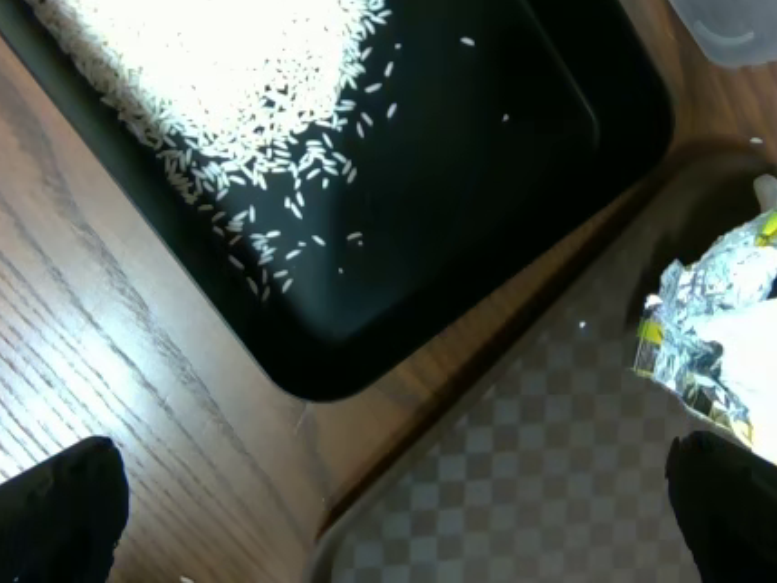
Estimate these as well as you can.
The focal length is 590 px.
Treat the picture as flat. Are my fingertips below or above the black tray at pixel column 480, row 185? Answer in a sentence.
In the picture, the fingertips are below the black tray at pixel column 480, row 185.
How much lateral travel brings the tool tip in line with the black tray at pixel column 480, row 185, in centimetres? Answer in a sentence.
The arm's lateral step to align the jaws with the black tray at pixel column 480, row 185 is 3.8cm to the right.
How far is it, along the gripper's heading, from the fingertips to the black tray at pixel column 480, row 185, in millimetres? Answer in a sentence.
The along-axis distance from the fingertips to the black tray at pixel column 480, row 185 works out to 172mm.
